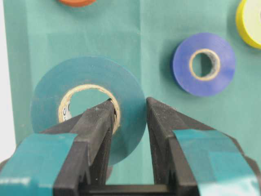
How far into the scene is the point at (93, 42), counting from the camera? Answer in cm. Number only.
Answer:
31.8
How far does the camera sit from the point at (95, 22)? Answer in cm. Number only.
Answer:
31.7
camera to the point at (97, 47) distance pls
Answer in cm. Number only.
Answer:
31.9
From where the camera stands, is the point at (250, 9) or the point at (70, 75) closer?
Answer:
point at (70, 75)
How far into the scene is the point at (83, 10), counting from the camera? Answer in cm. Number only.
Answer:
31.5
